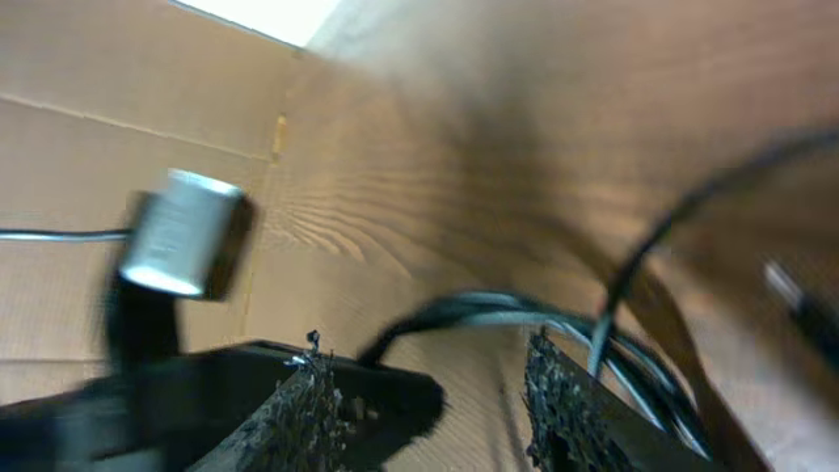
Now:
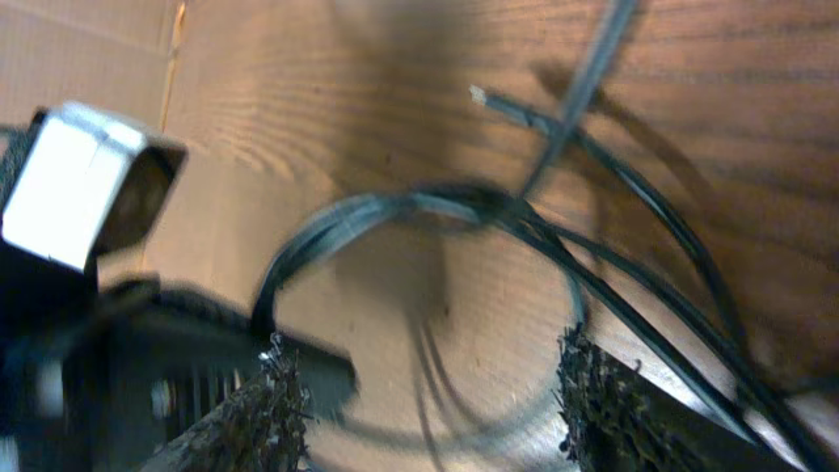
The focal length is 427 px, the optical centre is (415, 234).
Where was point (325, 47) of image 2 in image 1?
[391, 142]
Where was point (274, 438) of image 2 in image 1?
on the gripper
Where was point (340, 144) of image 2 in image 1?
[404, 227]
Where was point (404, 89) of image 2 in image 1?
[457, 174]
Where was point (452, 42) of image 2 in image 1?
[497, 129]
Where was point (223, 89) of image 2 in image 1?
[309, 184]
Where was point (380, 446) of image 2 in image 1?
out of view
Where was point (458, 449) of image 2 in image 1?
out of view
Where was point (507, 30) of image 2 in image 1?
[545, 114]
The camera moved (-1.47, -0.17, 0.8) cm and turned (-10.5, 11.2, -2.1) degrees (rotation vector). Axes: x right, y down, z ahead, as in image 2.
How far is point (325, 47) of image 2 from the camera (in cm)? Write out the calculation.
Match in image 1: (391, 142)
Lens distortion: small
Without the rotation = (391, 142) rotated by (10.5, -11.2, 2.1) degrees = (306, 49)
Disparity in x = 306 - 325 = -19 px
Pixels from centre = 306 - 415 = -109 px
Depth = (focal length × move right - pixels from centre × move ahead) / disparity = (427 × (-1.47) - (-109) × 0.8) / (-19) = (-627.69 - (-87.2)) / (-19) = -540.49 / (-19) = 28.4 cm
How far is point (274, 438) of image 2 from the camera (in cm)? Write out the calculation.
Match in image 1: it moves with the camera, so can't triangulate
Depth ≈ 8.5 cm
